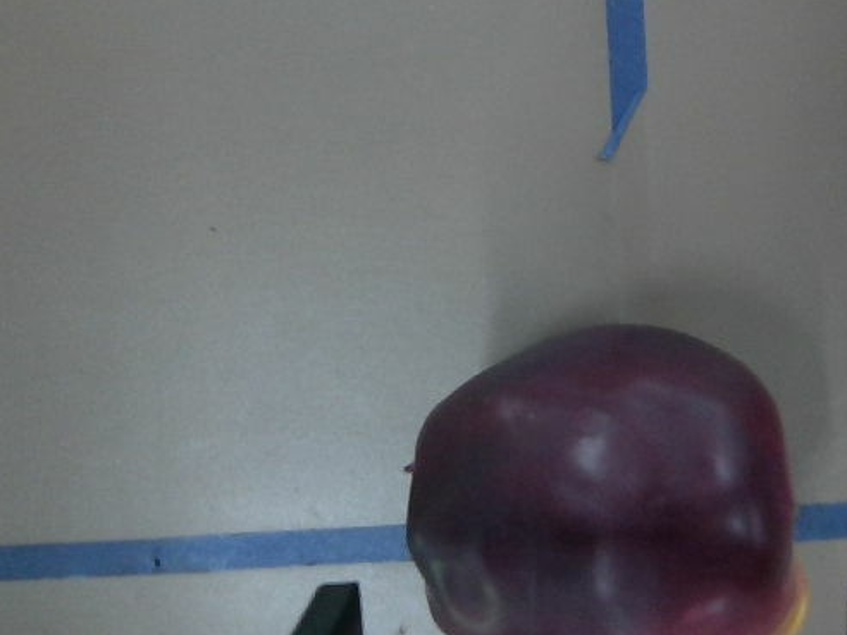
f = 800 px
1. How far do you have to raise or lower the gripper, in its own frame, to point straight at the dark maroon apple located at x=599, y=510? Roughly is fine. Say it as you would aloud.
up two centimetres
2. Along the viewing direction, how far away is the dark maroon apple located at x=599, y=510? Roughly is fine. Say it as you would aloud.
fifteen centimetres
